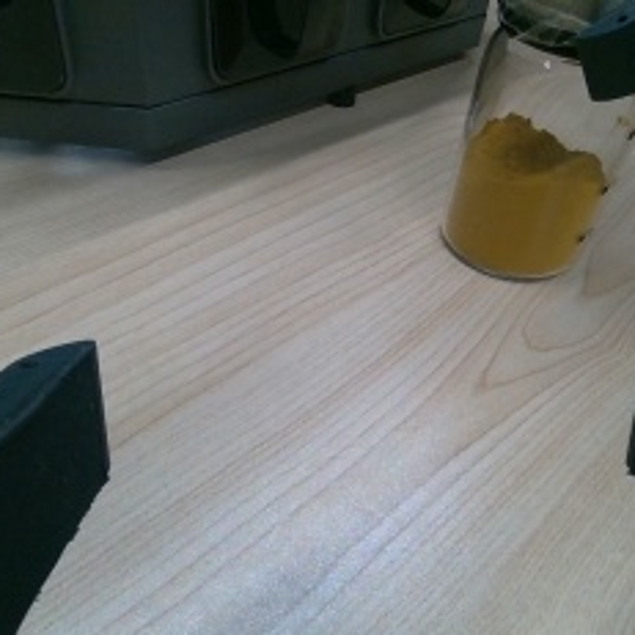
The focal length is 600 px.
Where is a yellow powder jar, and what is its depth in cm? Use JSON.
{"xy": [551, 138], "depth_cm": 18.7}
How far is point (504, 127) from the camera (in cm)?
19.3
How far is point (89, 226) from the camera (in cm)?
23.8
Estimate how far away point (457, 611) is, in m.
0.140
